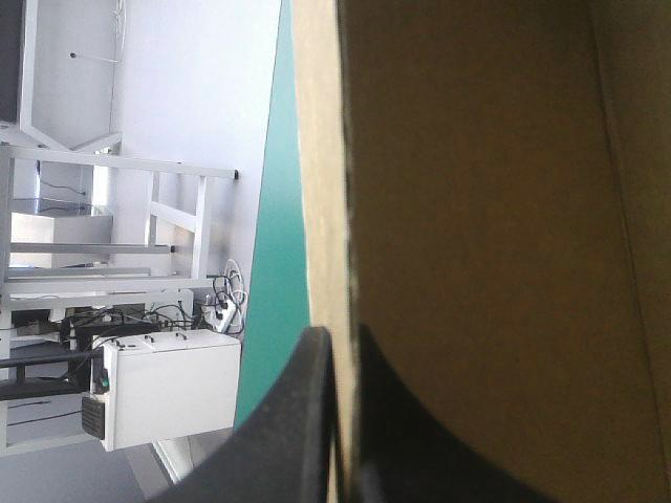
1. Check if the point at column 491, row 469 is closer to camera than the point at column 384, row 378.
Yes.
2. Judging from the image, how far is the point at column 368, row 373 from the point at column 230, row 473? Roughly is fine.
It comes to 3 cm.
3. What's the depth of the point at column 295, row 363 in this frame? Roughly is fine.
About 10 cm from the camera.
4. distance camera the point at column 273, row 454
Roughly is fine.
The depth is 7 cm.
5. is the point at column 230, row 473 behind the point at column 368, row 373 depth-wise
No.
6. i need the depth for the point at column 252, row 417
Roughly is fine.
Maybe 8 cm.
